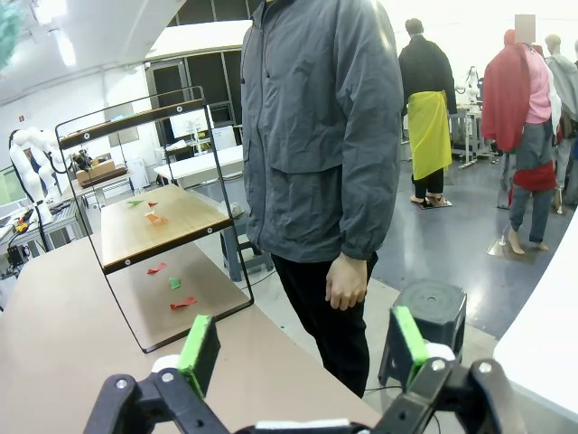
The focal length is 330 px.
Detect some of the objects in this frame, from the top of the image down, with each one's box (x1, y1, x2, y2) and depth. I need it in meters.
1. clothed mannequin: [399, 18, 457, 208]; 2.475 m
2. clothed mannequin: [482, 42, 560, 255]; 1.535 m
3. white table: [0, 238, 380, 434]; 0.524 m
4. dark gray plastic stool: [378, 280, 467, 387]; 1.067 m

